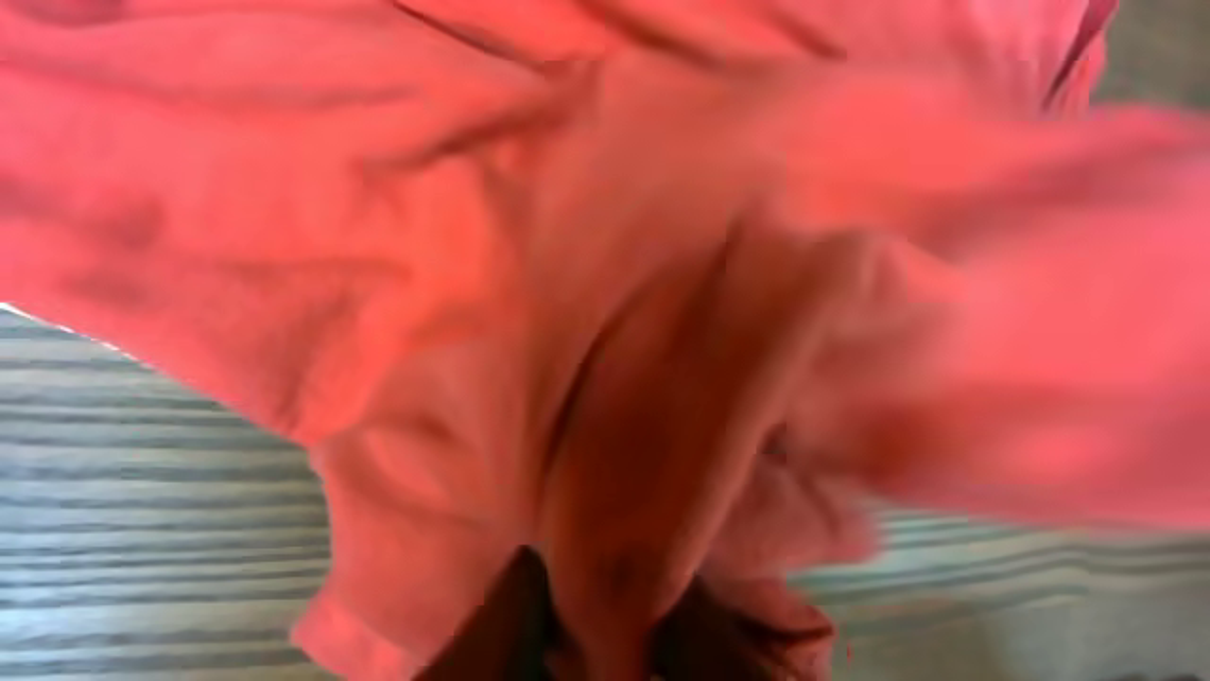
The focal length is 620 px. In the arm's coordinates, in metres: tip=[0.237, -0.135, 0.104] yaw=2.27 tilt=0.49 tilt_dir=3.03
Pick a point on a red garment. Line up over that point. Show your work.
Red garment: pixel (570, 248)
Spot straight below the gripper: (479, 405)
Gap right in the image ≈ 0.032 m
Gap up in the image ≈ 0.050 m
Image right, in the arm's axes = (cos(yaw), sin(yaw)) = (cos(2.27), sin(2.27)) = (-0.644, 0.765)
Image up, in the arm's axes = (-sin(yaw), cos(yaw)) = (-0.765, -0.644)
Move = gap right · image right + gap up · image up = 0.032 · (-0.644, 0.765) + 0.050 · (-0.765, -0.644) = (-0.059, -0.008) m
Target = tip + move = (0.237, -0.135) + (-0.059, -0.008) = (0.178, -0.143) m
Distance to move = √((-0.059)² + (-0.008)²) = 0.060 m
Lined up already (within 0.02 m)? 0.060 ≥ 0.02, so no
